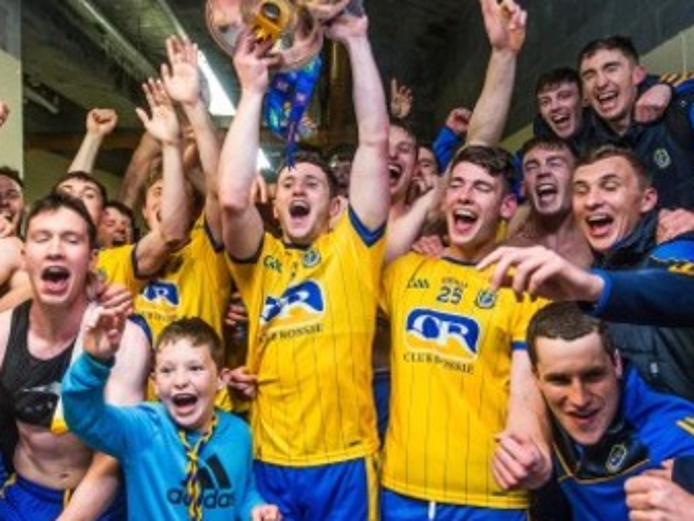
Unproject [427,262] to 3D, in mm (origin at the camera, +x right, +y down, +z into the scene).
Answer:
(287, 9, 2633)

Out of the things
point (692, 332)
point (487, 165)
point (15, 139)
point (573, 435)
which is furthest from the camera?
point (15, 139)

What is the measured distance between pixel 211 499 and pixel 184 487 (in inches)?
3.6

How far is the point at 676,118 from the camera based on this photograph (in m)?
2.88

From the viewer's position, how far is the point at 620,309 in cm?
179

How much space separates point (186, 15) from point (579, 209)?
5.29m

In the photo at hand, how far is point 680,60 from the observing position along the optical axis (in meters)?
3.55

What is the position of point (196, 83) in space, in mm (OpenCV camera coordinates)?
(-568, -668, 2792)

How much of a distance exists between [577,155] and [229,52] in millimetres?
1564

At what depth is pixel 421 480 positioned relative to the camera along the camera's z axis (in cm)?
234

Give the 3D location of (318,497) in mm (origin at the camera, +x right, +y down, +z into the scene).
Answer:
(-93, 761, 2342)

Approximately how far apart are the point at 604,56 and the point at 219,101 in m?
7.99

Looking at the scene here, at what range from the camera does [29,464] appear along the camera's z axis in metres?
2.40

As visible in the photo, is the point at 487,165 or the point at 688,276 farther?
the point at 487,165

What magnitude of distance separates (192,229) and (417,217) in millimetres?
985

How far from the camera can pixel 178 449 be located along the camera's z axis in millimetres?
2153

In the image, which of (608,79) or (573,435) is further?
(608,79)

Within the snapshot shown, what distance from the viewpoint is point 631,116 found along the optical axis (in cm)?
307

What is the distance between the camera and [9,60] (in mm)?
4869

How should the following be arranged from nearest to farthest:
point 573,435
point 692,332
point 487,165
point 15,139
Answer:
point 573,435 → point 692,332 → point 487,165 → point 15,139

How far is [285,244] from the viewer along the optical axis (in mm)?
2733

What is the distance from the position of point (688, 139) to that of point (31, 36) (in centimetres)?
531

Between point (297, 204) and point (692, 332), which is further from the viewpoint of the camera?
point (297, 204)
